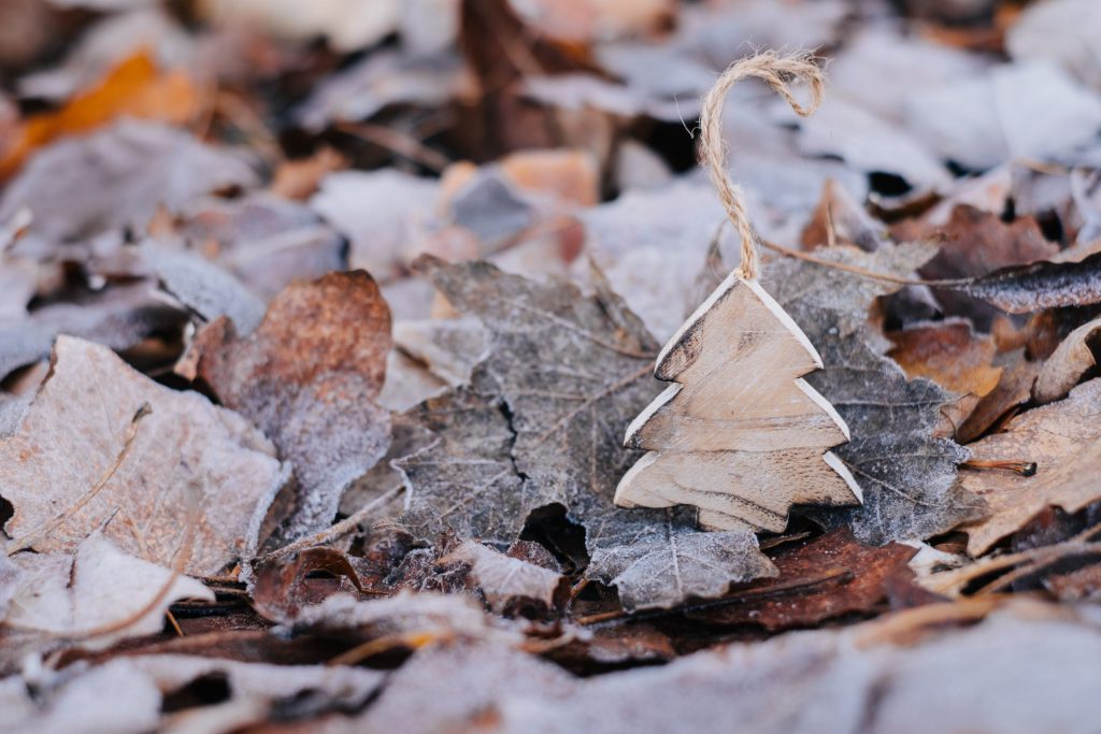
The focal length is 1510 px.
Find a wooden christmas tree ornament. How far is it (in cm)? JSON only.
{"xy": [741, 376], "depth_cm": 32.7}
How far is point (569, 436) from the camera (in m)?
0.359
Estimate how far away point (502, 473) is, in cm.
35.5
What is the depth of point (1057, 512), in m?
0.312
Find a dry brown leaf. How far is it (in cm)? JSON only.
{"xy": [311, 385], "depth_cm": 38.1}
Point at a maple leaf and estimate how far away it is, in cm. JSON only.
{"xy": [560, 437], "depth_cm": 35.8}
